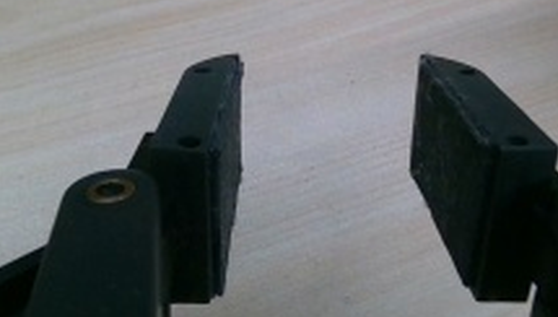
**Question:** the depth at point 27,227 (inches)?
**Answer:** Approx. 5.7 inches.

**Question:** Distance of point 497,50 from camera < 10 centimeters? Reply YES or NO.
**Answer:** NO.

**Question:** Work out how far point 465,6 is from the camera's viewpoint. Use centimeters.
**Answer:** Approx. 19.5 centimeters.

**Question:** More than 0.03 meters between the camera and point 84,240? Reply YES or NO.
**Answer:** YES.

